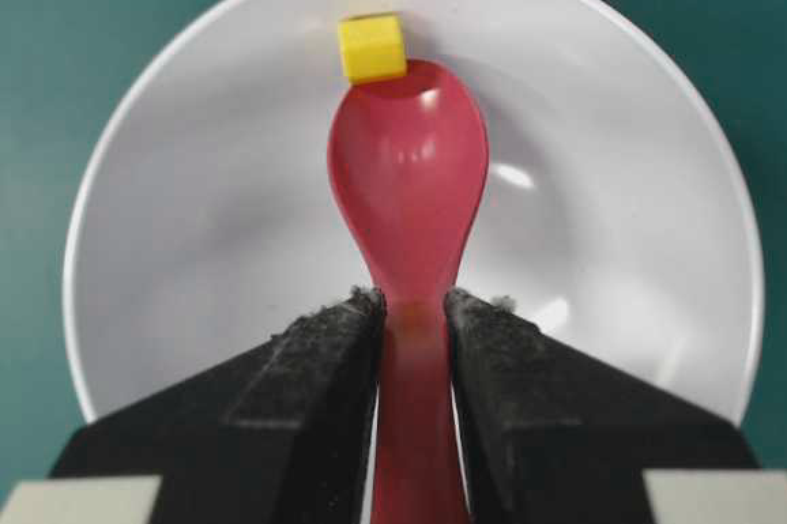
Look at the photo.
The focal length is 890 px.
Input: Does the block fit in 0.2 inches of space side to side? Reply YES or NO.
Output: NO
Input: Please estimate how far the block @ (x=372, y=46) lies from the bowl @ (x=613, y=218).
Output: ~3.0 inches
